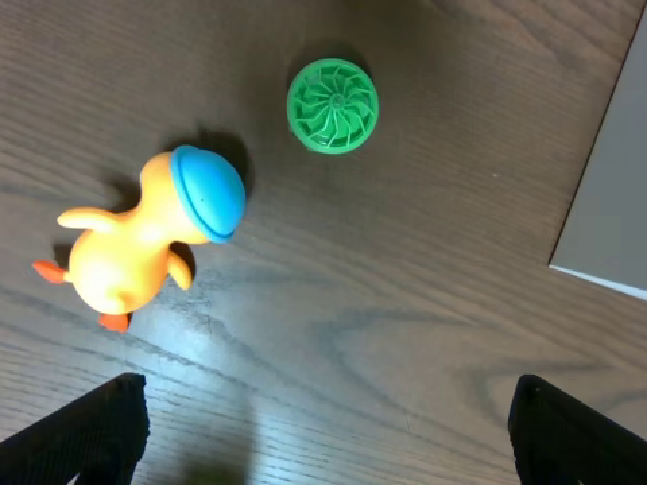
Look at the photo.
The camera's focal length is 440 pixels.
**Without any mirroring error, which side of the gripper does the toy show up on in the camera image, right or left?
1) left
2) right**
1) left

**Which side of centre, right or left, is the only one the blue cap seen at 209,187 is absent from?
1) right
2) left**
1) right

